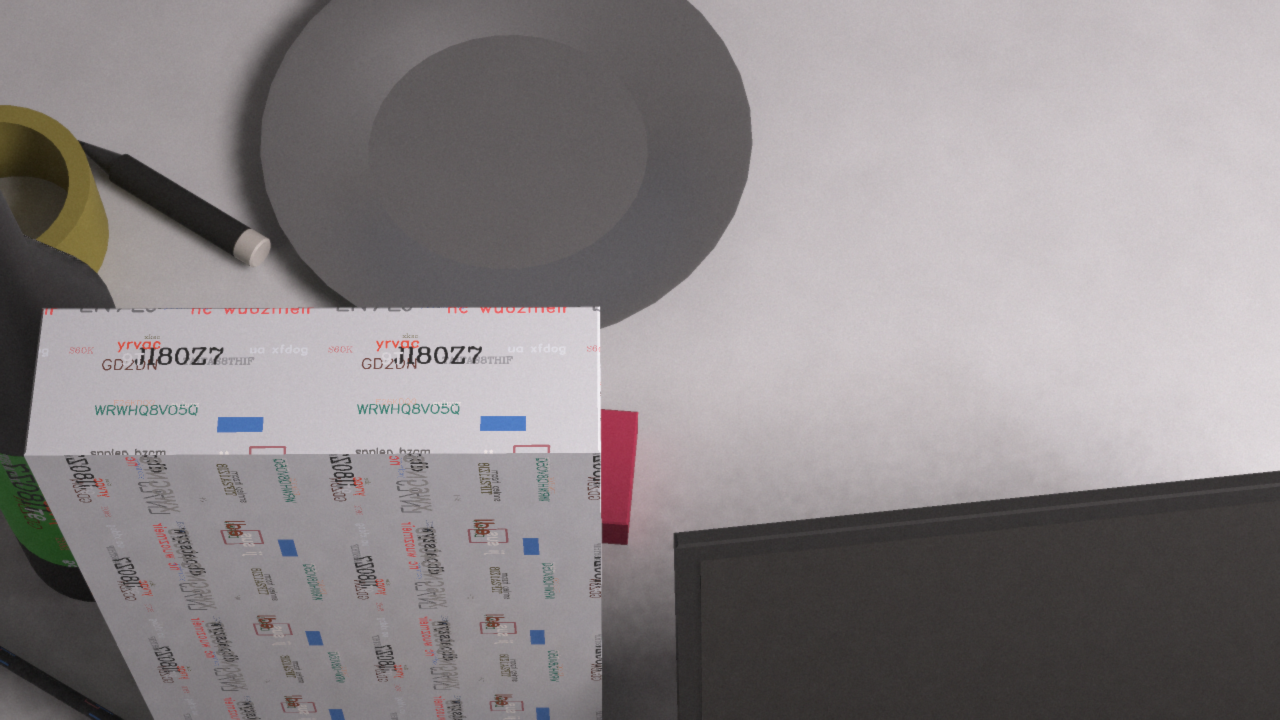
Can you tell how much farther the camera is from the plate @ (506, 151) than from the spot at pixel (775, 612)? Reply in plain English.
The plate @ (506, 151) is farther from the camera than the spot at pixel (775, 612) by 28.0 cm.
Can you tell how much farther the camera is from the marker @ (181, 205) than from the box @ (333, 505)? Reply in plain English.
The marker @ (181, 205) is farther from the camera than the box @ (333, 505) by 35.3 cm.
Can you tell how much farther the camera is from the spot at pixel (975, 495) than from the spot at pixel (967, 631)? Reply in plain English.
The spot at pixel (975, 495) is farther from the camera than the spot at pixel (967, 631) by 17.6 cm.
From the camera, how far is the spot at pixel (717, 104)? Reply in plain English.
Along the camera's viewing axis, the spot at pixel (717, 104) is 118.6 cm out.
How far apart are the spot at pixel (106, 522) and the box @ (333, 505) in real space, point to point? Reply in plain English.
The box @ (333, 505) lies at a distance from the spot at pixel (106, 522) of about 8.0 cm.
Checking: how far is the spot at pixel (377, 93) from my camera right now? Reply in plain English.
Measured from the camera, the spot at pixel (377, 93) is 120.0 cm away.
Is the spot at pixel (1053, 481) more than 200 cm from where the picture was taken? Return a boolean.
false
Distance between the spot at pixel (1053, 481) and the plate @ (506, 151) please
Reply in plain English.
The estimated distance from the plate @ (506, 151) to the spot at pixel (1053, 481) is 31.6 cm.
